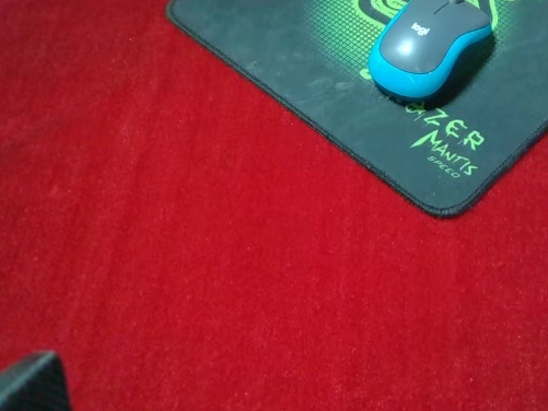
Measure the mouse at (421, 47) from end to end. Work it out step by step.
Actual span ≈ 8.2 cm
Endpoints: (382, 90), (465, 1)
Span in pixels = sqrt((465 - 382)^2 + (90 - 1)^2) = 122 px
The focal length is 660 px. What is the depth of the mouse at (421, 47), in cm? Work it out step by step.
Depth = focal length * actual span / span in pixels = 660 * 8.2 / 122 = 44.4 cm
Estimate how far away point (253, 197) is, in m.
0.412
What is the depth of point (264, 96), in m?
0.453
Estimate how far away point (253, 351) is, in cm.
36.1
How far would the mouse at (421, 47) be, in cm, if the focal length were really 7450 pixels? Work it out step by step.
Depth = focal length * actual span / span in pixels = 7450 * 8.2 / 122 = 500.7 cm
